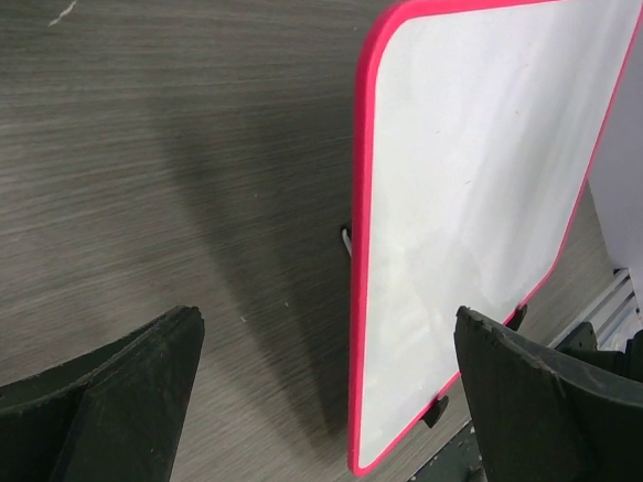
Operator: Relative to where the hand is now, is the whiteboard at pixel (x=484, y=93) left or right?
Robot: Right
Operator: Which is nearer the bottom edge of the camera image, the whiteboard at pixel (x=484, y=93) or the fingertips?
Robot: The fingertips
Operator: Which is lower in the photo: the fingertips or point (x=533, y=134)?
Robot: The fingertips
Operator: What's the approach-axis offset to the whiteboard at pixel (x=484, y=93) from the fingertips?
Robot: 11.0 centimetres
